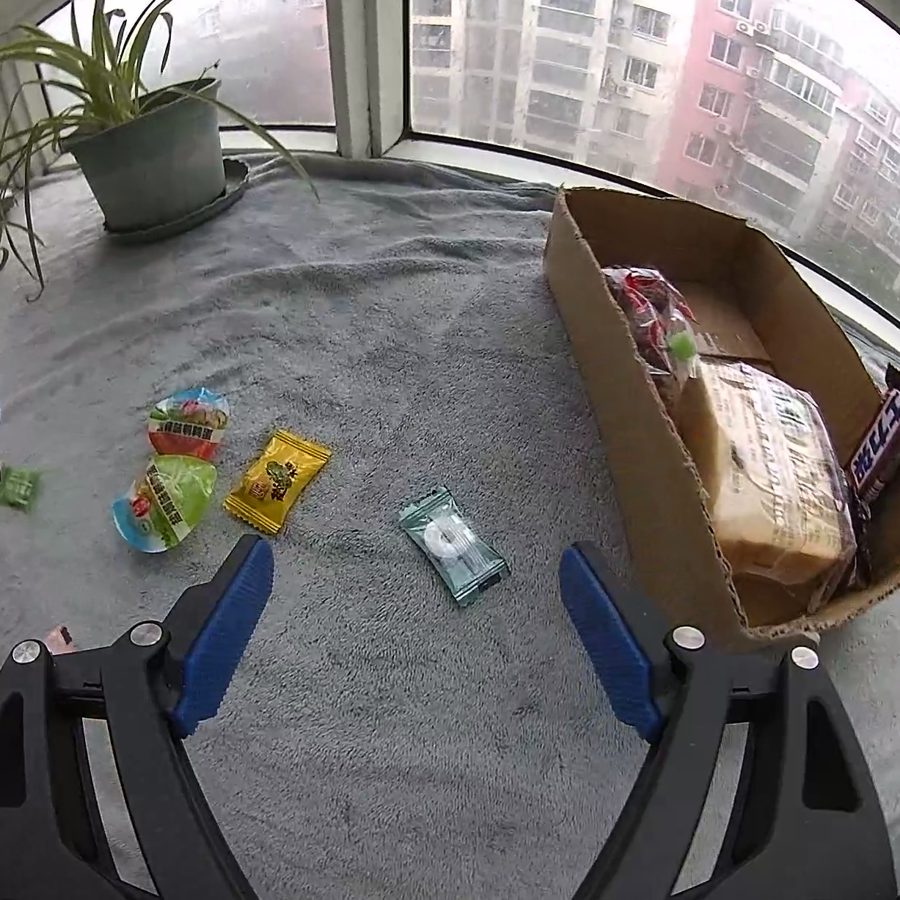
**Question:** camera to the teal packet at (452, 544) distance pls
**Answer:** 17.2 centimeters

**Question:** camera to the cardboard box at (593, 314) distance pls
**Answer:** 19.4 centimeters

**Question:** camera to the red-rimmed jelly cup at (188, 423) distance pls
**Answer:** 19.1 centimeters

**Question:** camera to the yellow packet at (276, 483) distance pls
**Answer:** 18.3 centimeters

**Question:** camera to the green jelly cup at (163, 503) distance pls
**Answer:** 16.7 centimeters

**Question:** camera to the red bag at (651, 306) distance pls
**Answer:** 19.4 centimeters

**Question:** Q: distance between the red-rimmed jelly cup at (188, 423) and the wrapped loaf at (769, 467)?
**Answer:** 25.4 centimeters

